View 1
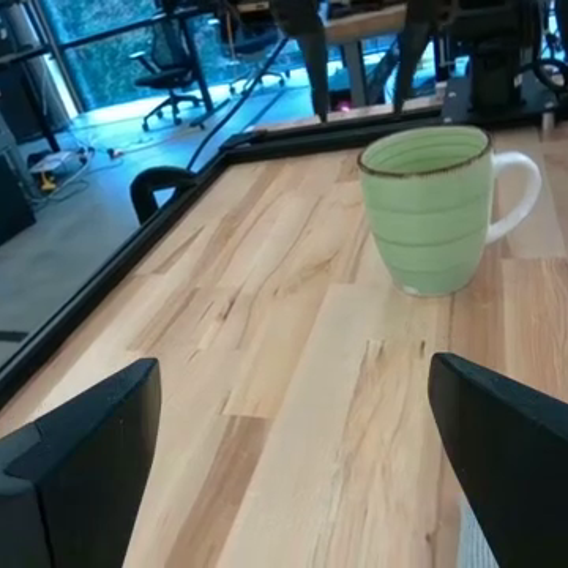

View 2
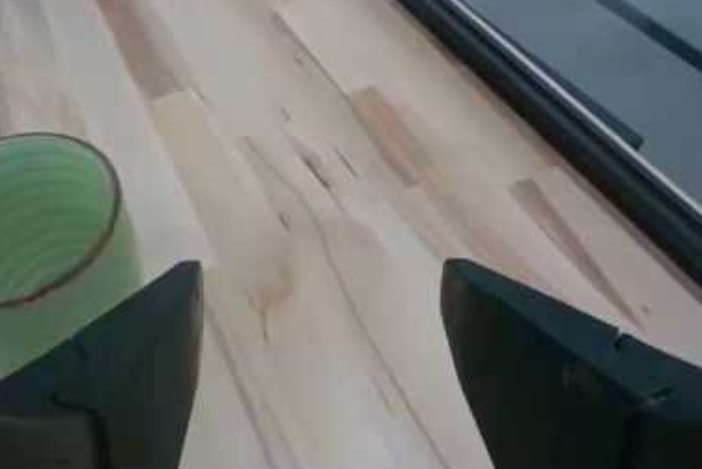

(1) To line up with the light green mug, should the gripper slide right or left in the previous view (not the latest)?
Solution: right
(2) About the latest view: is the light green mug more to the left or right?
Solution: left
